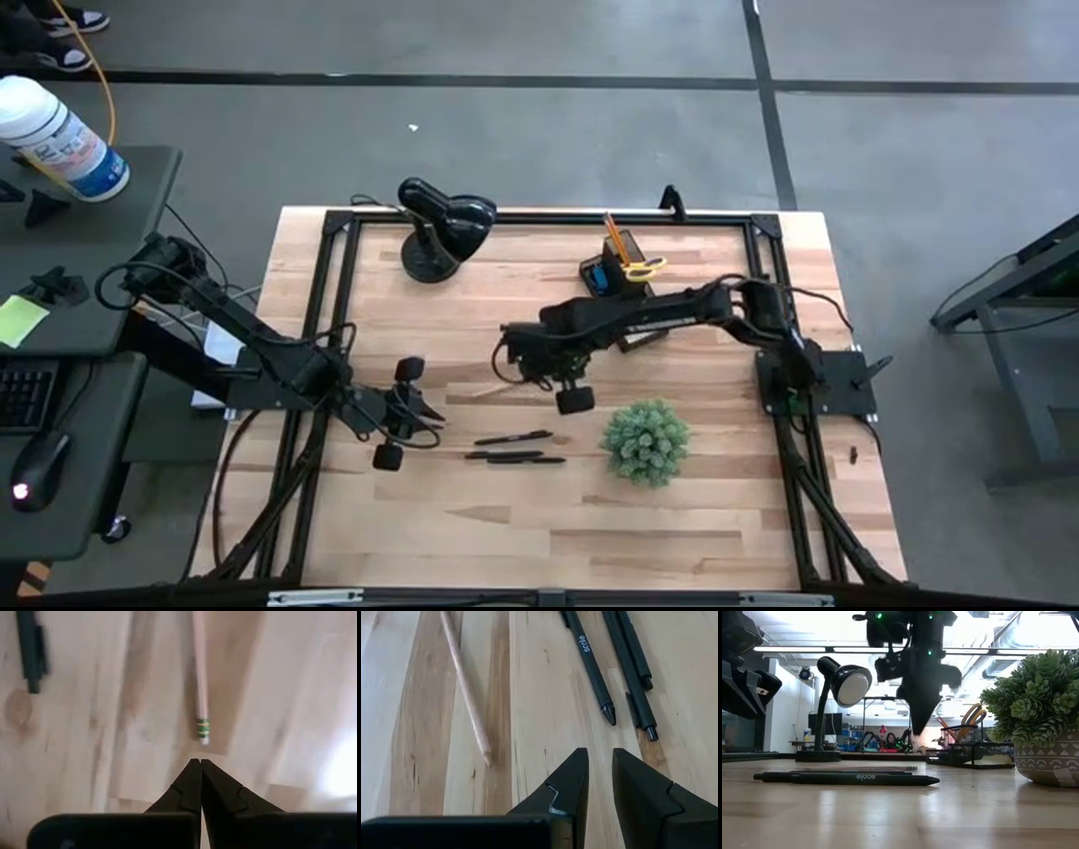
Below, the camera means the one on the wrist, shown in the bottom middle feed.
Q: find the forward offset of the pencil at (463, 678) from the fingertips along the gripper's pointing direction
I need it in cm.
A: It's 11.9 centimeters.
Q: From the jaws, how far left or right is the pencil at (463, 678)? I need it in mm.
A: It comes to 103 millimeters to the left.
